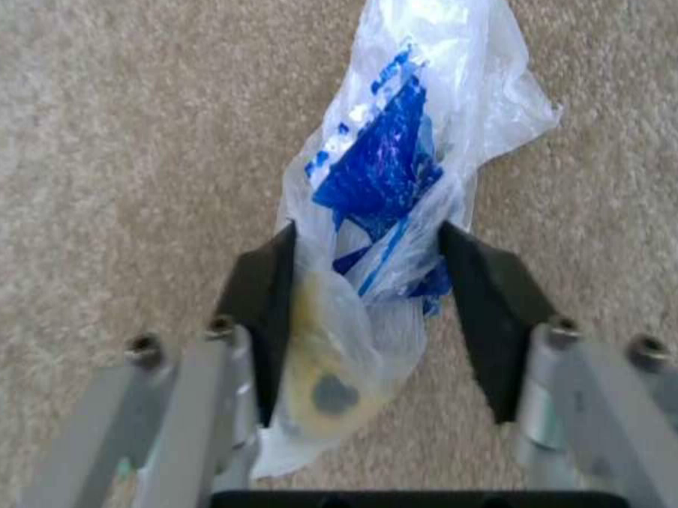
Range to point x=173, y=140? 6.3 inches
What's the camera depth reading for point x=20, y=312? 6.1 inches
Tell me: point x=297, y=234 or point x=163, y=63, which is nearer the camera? point x=297, y=234
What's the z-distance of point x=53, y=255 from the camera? 6.2 inches
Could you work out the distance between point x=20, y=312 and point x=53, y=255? 0.9 inches
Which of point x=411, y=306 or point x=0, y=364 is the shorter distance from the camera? point x=411, y=306
